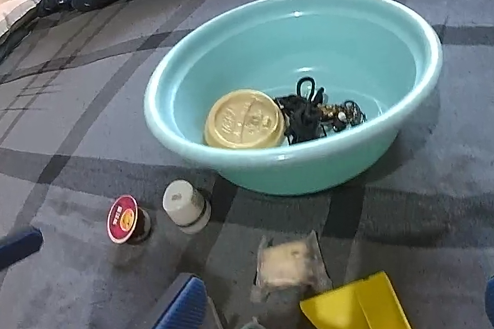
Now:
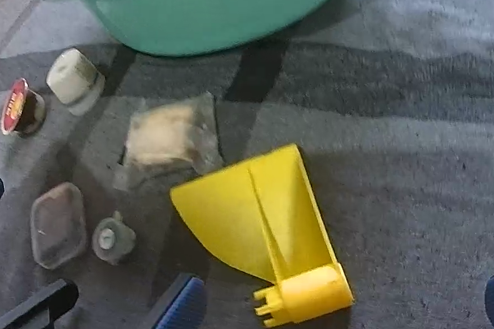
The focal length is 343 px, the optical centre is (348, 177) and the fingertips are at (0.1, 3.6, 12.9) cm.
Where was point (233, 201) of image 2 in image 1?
[346, 309]
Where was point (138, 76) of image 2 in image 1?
[244, 208]
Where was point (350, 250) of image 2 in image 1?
out of view
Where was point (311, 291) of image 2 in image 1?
out of view
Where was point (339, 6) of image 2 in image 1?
[397, 152]
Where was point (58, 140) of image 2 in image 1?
[174, 254]
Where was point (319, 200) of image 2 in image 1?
[403, 306]
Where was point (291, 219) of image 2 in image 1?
[386, 318]
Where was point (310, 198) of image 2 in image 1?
[398, 305]
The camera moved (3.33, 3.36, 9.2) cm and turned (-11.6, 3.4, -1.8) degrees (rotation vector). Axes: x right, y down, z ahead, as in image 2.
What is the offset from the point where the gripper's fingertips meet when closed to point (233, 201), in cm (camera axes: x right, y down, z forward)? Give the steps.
In image 1: (346, 309)
Lens distortion: small
Without the rotation = (346, 309) rotated by (11.6, -3.4, 1.8) degrees = (323, 234)
Parallax in x = 323 - 233 = 90 px
Pixels from centre = 323 - 348 = -25 px
Depth = (focal length * move right - pixels from centre * move ahead) / parallax = (343 * 3.33 - (-25) * 9.2) / 90 = (1142.19 - (-230)) / 90 = 1372.19 / 90 = 15.2 cm
Right of the camera: about -5.4 cm
Down from the camera: about 1.1 cm
Offset = (right, down, depth) - fingertips = (-5.4, 1.1, 15.2) - (0.1, 3.6, 12.9) = (-5.5, -2.5, 2.3) cm
If I closed now, would that point be between the fingertips? no
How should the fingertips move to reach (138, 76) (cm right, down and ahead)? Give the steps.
In image 1: (244, 208)
Lens distortion: too large to triangulate
Depth by eye: about 19.3 cm
Right of the camera: about -14.3 cm
Down from the camera: about -6.9 cm
Offset = (right, down, depth) - fingertips = (-14.3, -6.9, 19.3) - (0.1, 3.6, 12.9) = (-14.4, -10.5, 6.4) cm
If I closed now, would that point be between the fingertips? no
